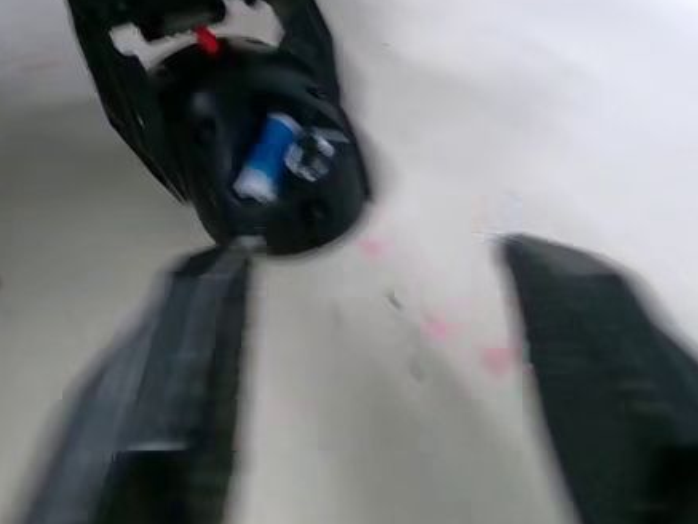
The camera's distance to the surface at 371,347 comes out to 184 mm.
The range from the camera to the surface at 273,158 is 199 mm.
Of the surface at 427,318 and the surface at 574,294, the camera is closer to the surface at 574,294.
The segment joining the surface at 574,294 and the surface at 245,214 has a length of 134 mm.
